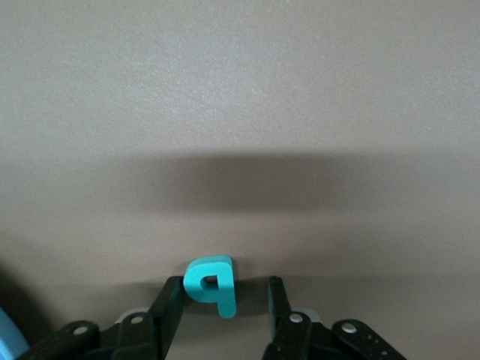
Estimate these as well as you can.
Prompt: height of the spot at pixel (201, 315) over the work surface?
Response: It's 0 mm up.

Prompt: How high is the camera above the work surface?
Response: It's 142 mm up.

